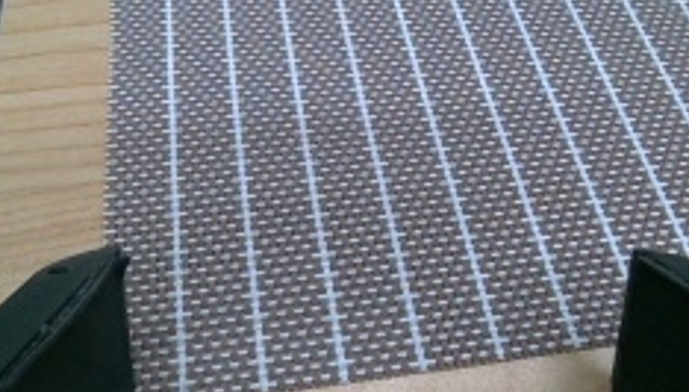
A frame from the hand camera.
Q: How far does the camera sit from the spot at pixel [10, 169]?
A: Somewhere near 12.3 centimeters.
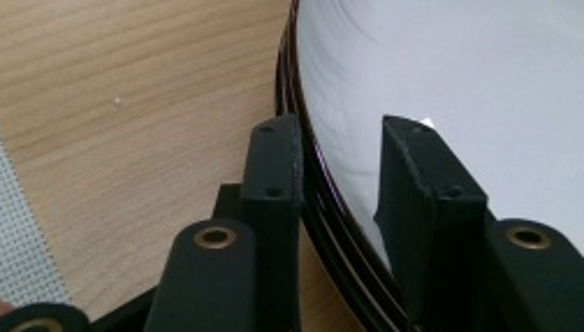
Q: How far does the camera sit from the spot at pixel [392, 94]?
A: Somewhere near 16.0 centimeters.
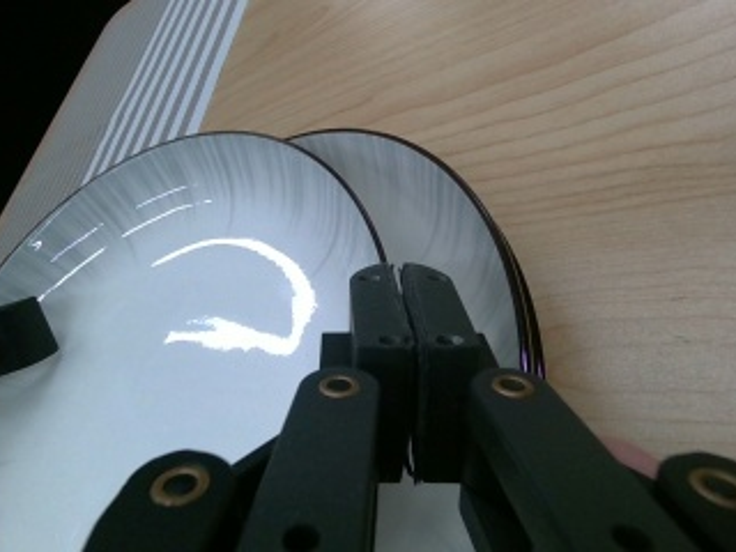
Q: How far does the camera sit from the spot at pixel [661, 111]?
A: Somewhere near 14.6 centimeters.
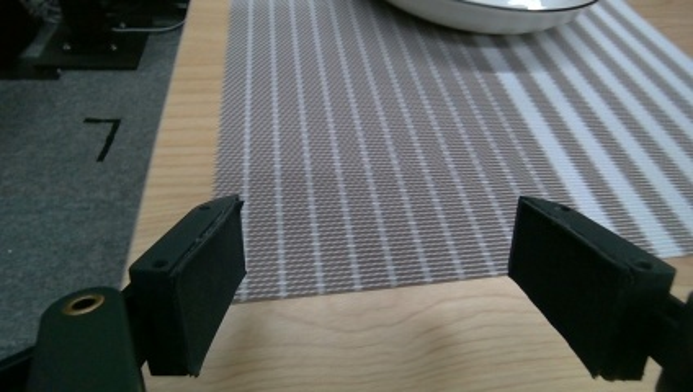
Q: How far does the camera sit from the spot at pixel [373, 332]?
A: Somewhere near 11.6 centimeters.
